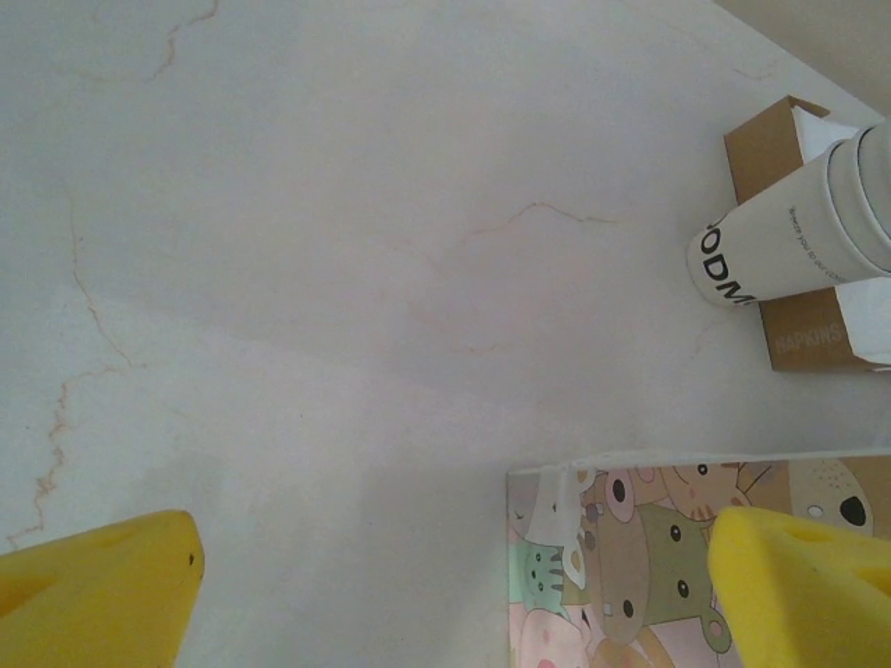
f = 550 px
Input: gripper close to the white cup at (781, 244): should it move right or left to back off?
(A) left
(B) right
Output: A
Input: Would you say the brown cardboard box at (805, 330) sits to the left of the gripper?
(A) Yes
(B) No
Output: B
